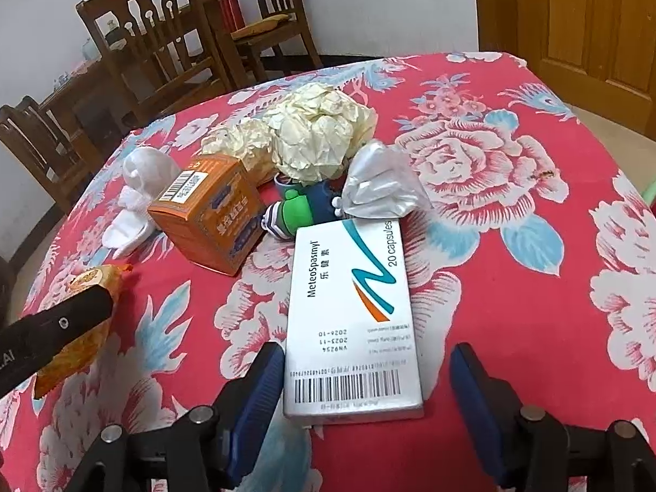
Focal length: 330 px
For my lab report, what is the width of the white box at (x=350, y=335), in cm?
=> 4.8 centimetres.
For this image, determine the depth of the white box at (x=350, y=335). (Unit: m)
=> 0.121 metres.
